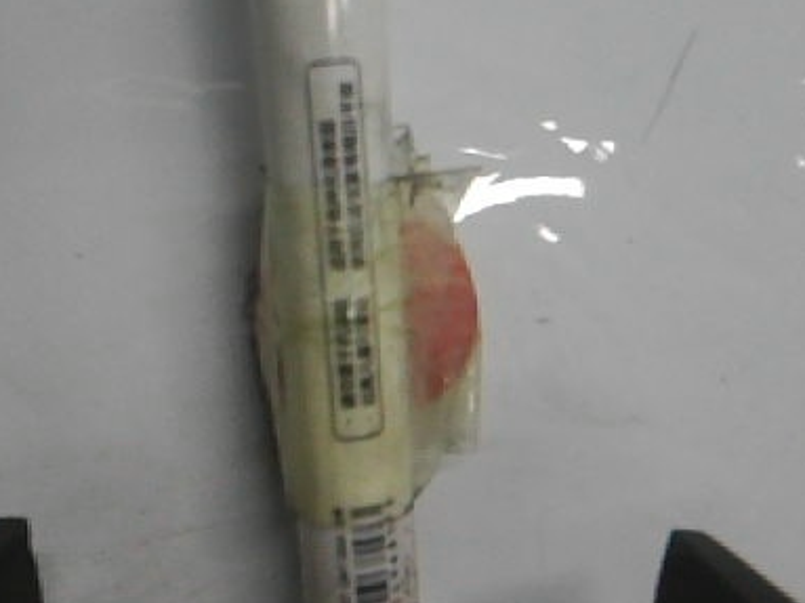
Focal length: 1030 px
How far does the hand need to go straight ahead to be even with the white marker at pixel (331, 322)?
0.5 inches forward.

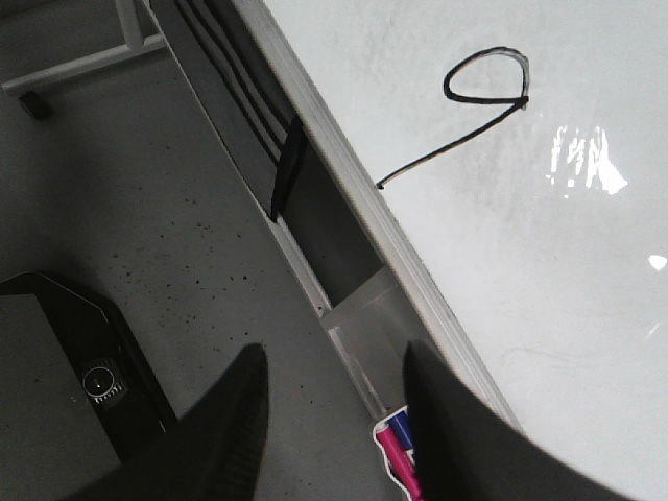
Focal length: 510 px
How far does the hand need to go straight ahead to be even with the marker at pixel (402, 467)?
9.5 inches forward.

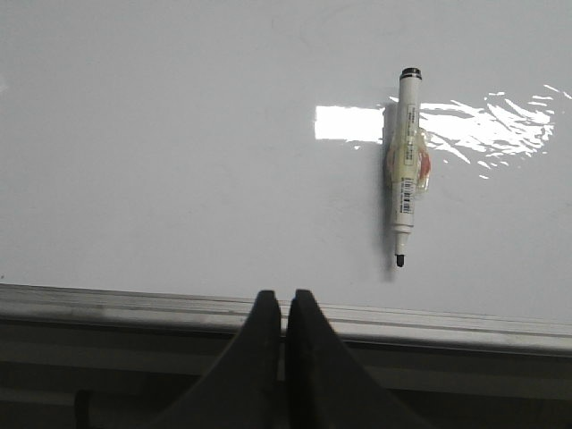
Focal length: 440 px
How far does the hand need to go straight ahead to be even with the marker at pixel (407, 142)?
7.5 inches forward.

